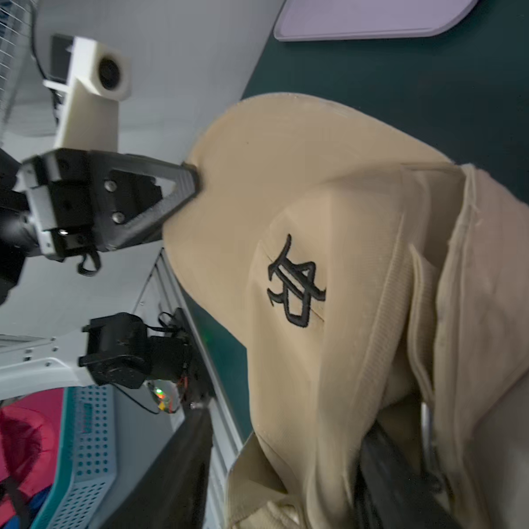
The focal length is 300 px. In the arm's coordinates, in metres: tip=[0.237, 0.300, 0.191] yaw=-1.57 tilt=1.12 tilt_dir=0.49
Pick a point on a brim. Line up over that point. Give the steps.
Brim: at (284, 142)
Where the gripper would land: (452, 422)
Offset right in the image ≈ -0.010 m
Offset up in the image ≈ 0.139 m
Image right, in the arm's axes = (cos(yaw), sin(yaw)) = (cos(-1.57), sin(-1.57)) = (0.001, -1.000)
Image up, in the arm's axes = (-sin(yaw), cos(yaw)) = (1.000, 0.001)
Move = offset right × image right + offset up × image up = -0.010 × (0.001, -1.000) + 0.139 × (1.000, 0.001) = (0.139, 0.010) m
Goal = tip + move = (0.237, 0.300) + (0.139, 0.010) = (0.376, 0.310) m
Distance to move = √(0.139² + 0.010²) = 0.139 m
Lined up already (within 0.02 m)? 0.139 ≥ 0.02, so no
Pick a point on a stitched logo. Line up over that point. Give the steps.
Stitched logo: at (296, 276)
Where the gripper would land: (452, 422)
Offset right in the image ≈ -0.017 m
Offset up in the image ≈ 0.065 m
Image right, in the arm's axes = (cos(yaw), sin(yaw)) = (cos(-1.57), sin(-1.57)) = (0.001, -1.000)
Image up, in the arm's axes = (-sin(yaw), cos(yaw)) = (1.000, 0.001)
Move = offset right × image right + offset up × image up = -0.017 × (0.001, -1.000) + 0.065 × (1.000, 0.001) = (0.065, 0.017) m
Goal = tip + move = (0.237, 0.300) + (0.065, 0.017) = (0.302, 0.317) m
Distance to move = √(0.065² + 0.017²) = 0.067 m
Lined up already (within 0.02 m)? 0.067 ≥ 0.02, so no
